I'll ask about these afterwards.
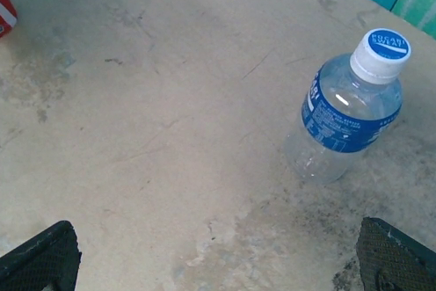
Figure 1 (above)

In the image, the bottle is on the right.
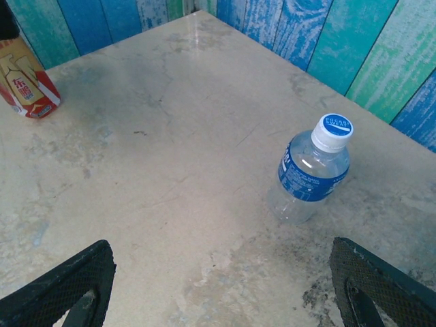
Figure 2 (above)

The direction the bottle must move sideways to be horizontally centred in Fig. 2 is left.
